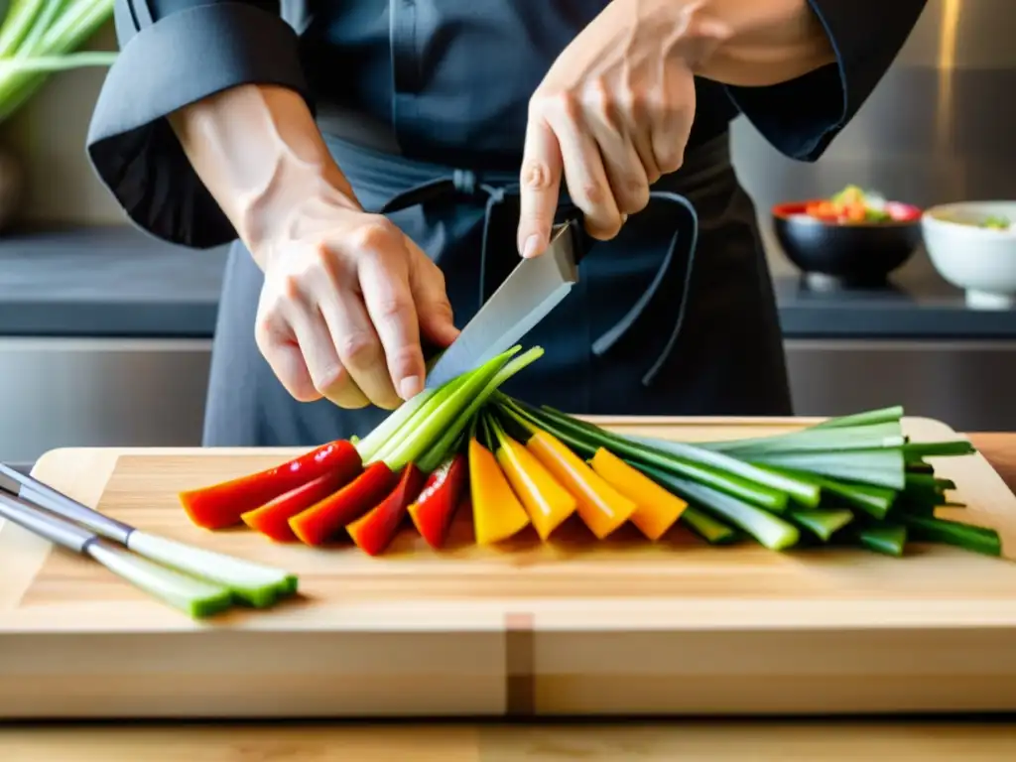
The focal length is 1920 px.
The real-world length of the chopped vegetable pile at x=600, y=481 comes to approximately 1.6 feet.
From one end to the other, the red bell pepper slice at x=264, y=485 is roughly 0.4 feet.
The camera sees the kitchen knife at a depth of 4.2 feet.
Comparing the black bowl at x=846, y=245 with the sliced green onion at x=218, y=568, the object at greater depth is the black bowl.
